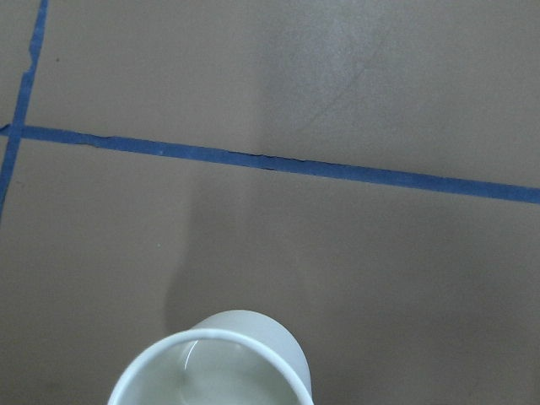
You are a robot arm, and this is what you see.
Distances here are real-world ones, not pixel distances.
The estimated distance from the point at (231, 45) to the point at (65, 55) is eleven centimetres.
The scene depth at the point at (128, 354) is twenty-four centimetres.
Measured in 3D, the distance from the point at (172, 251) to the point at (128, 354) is seven centimetres.
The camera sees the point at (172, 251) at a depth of twenty-five centimetres.
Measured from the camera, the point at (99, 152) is twenty-six centimetres away.
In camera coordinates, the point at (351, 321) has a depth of twenty-four centimetres.
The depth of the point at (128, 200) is twenty-five centimetres.
